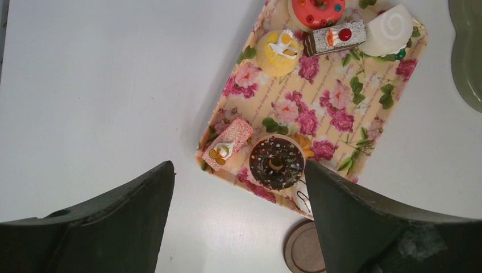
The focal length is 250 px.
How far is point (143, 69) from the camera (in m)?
0.299
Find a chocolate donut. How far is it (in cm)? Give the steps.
Location: (277, 158)
Opposite edges: (270, 188), (283, 138)
Size in the image = √((283 - 270)² + (188 - 138)²) = 52 px
Real size ≈ 6.4 cm
Distance from the camera = focal length · real size / size in the image = 250 · 6.4 / 52 = 30.8 cm
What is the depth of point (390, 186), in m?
0.351
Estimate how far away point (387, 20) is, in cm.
28.7
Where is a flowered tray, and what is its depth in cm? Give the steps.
Location: (330, 102)
Opposite edges: (237, 60), (382, 131)
Size in the image = √((382 - 237)² + (131 - 60)²) = 161 px
Real size ≈ 21.4 cm
Distance from the camera = focal length · real size / size in the image = 250 · 21.4 / 161 = 33.2 cm
